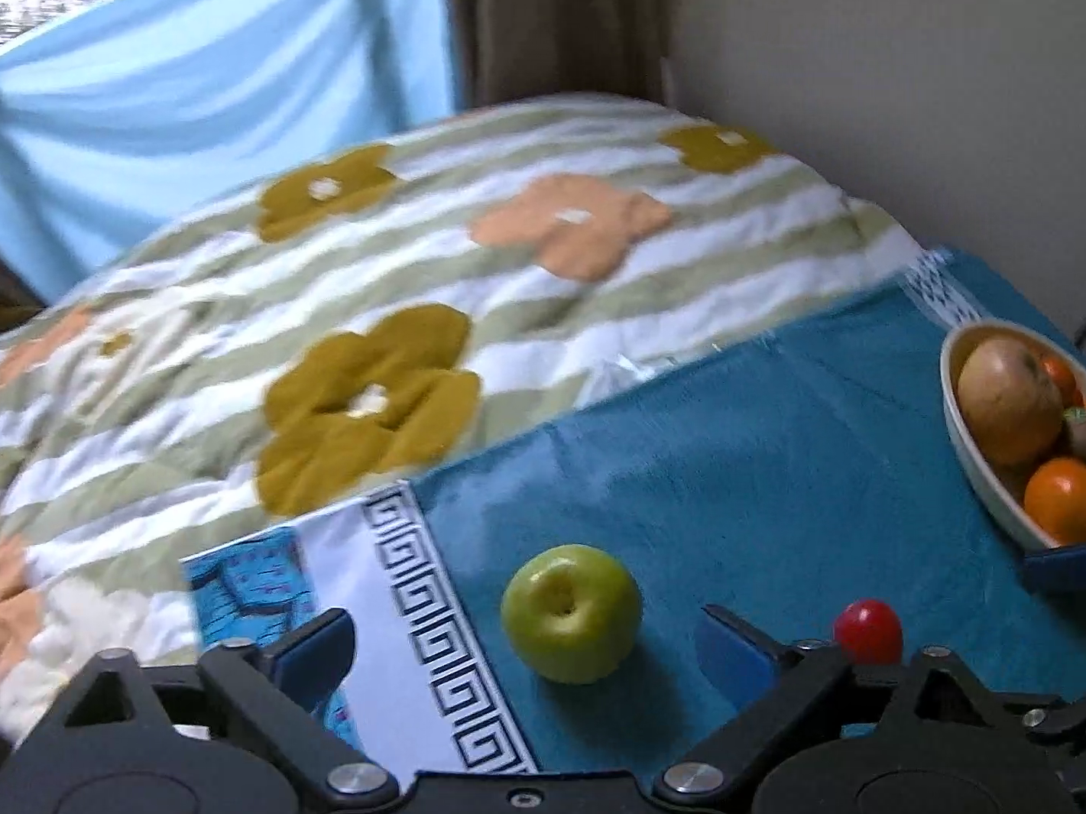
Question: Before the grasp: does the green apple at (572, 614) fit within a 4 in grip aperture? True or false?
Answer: True

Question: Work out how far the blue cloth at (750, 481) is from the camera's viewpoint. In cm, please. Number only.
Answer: 27.5

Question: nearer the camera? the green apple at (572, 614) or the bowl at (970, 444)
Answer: green apple

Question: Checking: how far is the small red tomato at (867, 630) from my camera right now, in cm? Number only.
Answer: 20.0

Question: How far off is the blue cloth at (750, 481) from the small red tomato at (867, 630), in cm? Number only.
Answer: 10.1

